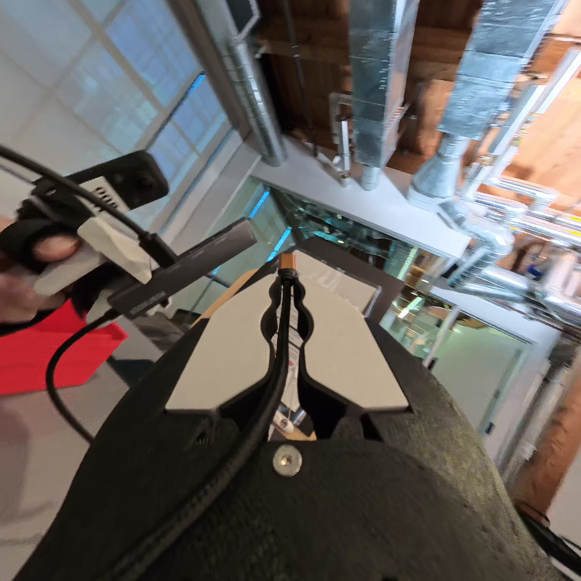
[request] How far does the surface at (35, 44) lie from the point of view of this shot?
(A) 12.99 m (B) 1.78 m (C) 3.45 m (D) 6.70 m
[reply] (B) 1.78 m
[request] depth of the surface at (9, 165)
(A) 3.45 m (B) 1.94 m
[reply] (B) 1.94 m
[request] camera to the surface at (441, 8) distance pls
(A) 1.78 m (B) 2.67 m
[reply] (A) 1.78 m
[request] What's the distance to the surface at (268, 155) from the camera position?
(A) 1.89 m (B) 5.78 m (C) 3.30 m
[reply] (C) 3.30 m
[request] Which is nearest the camera out of the surface at (390, 57) and the surface at (425, 260)?
(A) the surface at (425, 260) (B) the surface at (390, 57)
[reply] (B) the surface at (390, 57)
[request] Report the depth value at the surface at (213, 232).
(A) 1.74 m (B) 0.83 m (C) 0.40 m (D) 3.63 m
[reply] (D) 3.63 m
[request] Estimate how far the surface at (390, 57) lies from the surface at (9, 165) in the physical scene.
(A) 2.96 m (B) 5.59 m (C) 1.56 m (D) 10.56 m
[reply] (A) 2.96 m
[request] How far is the surface at (35, 44) from the surface at (268, 155)?
(A) 2.18 m (B) 6.39 m (C) 3.73 m
[reply] (A) 2.18 m
